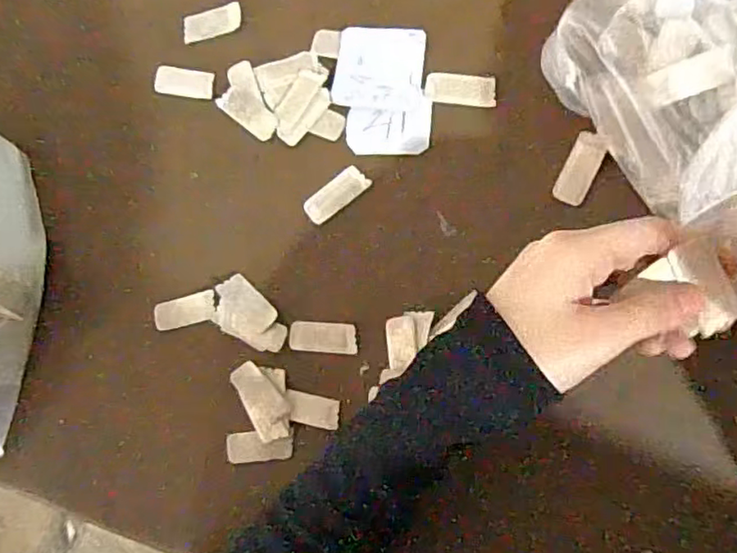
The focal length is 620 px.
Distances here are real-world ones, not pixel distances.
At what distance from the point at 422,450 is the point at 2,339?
0.273 meters

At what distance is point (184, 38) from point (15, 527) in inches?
43.48

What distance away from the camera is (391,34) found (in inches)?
15.27

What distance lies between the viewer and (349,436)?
367mm

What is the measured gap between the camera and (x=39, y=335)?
403 millimetres

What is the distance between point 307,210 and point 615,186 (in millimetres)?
178

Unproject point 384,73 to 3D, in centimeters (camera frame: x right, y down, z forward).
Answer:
(0.9, -12.3, 38.5)

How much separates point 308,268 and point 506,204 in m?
0.123

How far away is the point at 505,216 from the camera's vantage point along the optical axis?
36.7 centimetres

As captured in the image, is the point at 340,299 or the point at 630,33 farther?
the point at 340,299

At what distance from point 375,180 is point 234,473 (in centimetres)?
19.7

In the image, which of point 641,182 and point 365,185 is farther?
point 365,185

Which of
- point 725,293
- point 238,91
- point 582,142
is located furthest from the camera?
point 238,91

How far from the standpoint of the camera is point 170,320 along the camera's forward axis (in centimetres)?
39.1

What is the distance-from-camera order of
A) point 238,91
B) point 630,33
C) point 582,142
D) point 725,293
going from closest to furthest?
point 725,293 → point 630,33 → point 582,142 → point 238,91

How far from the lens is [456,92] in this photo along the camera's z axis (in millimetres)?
379

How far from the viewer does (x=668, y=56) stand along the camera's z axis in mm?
315

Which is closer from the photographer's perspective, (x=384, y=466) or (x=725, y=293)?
(x=725, y=293)

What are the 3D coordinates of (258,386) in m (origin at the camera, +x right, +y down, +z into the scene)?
(-0.067, 0.067, 0.374)

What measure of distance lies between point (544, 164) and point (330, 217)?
12.9 centimetres

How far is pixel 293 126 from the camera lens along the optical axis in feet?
1.277

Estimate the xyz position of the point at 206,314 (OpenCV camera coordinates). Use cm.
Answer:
(-10.2, 2.4, 38.7)

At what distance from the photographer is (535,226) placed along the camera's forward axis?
361 mm
